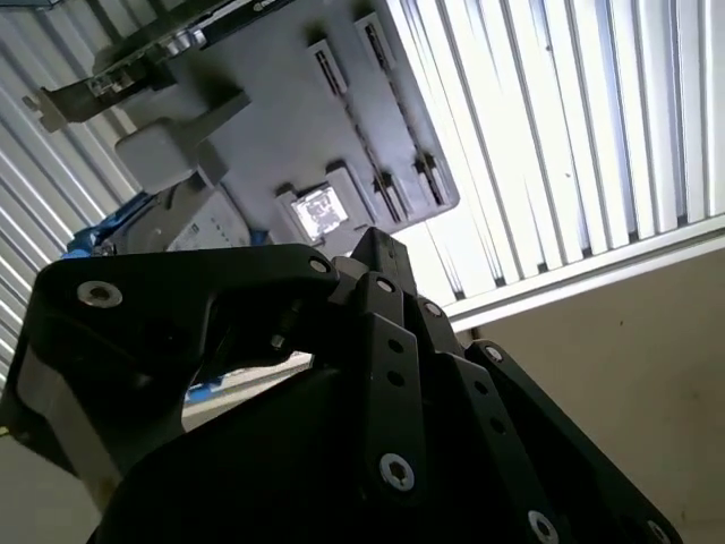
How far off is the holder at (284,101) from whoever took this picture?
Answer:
approx. 328 millimetres
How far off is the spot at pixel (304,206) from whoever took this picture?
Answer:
approx. 363 millimetres
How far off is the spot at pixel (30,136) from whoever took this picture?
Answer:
approx. 352 millimetres
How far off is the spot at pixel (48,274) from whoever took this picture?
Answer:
approx. 71 millimetres
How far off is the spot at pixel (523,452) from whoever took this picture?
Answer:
approx. 77 millimetres
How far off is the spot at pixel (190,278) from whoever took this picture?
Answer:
approx. 86 millimetres
